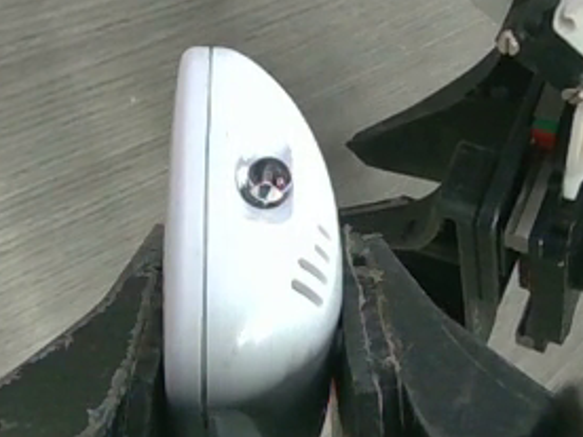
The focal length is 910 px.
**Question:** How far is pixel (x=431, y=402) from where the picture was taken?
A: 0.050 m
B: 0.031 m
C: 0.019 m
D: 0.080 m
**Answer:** D

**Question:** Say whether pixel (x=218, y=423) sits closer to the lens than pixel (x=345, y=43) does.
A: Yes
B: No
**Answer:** A

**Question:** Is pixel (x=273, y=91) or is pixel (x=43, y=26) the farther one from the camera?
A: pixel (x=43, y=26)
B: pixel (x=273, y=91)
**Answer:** A

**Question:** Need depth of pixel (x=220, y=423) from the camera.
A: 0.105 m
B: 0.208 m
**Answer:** A

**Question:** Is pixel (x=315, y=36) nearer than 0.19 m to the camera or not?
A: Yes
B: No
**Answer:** B

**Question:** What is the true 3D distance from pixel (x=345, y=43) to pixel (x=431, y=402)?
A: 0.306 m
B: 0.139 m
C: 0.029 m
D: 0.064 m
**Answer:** A

